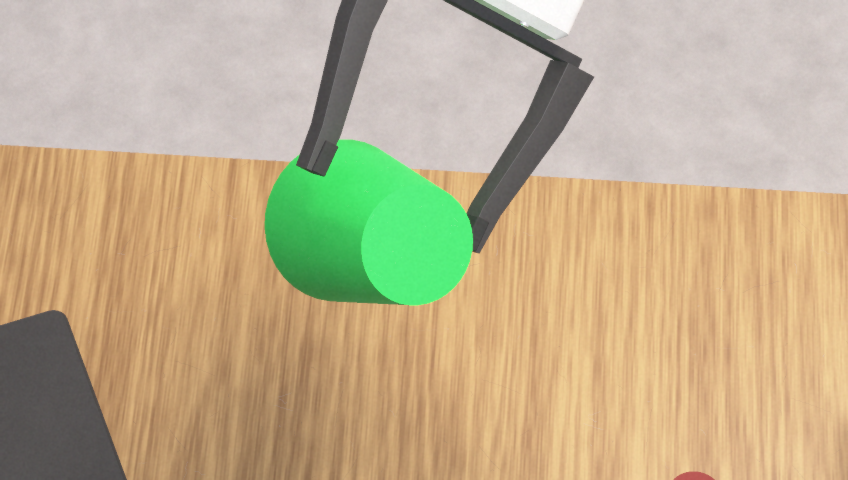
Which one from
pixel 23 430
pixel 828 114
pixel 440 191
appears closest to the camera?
pixel 440 191

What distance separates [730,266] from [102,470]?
41.8 centimetres

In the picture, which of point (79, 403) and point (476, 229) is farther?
point (79, 403)

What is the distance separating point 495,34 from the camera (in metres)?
3.144

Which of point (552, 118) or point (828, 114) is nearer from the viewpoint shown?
point (552, 118)

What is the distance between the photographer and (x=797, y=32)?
124.07 inches

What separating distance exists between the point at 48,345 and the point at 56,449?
0.075m

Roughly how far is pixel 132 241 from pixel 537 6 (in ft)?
1.544

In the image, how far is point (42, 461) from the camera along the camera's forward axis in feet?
5.647

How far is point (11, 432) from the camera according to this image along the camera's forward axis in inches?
68.21

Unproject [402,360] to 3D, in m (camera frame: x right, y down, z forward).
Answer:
(-0.013, 0.075, 1.780)

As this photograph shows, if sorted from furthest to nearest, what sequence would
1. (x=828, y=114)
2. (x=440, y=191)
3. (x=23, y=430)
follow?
(x=828, y=114) → (x=23, y=430) → (x=440, y=191)

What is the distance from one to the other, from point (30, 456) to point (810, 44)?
160.1cm

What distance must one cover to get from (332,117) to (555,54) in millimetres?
127

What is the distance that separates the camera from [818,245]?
1.833m

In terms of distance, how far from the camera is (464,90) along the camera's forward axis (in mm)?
3100

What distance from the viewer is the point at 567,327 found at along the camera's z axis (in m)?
1.795

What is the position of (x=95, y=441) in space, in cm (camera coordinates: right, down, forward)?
(-19.7, 12.1, 173.0)

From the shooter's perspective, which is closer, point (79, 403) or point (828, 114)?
point (79, 403)

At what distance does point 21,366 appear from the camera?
1759 millimetres

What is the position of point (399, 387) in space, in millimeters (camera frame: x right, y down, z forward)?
(-15, 91, 1768)

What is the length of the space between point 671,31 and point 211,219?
138.9 centimetres

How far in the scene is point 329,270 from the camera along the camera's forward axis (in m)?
1.429
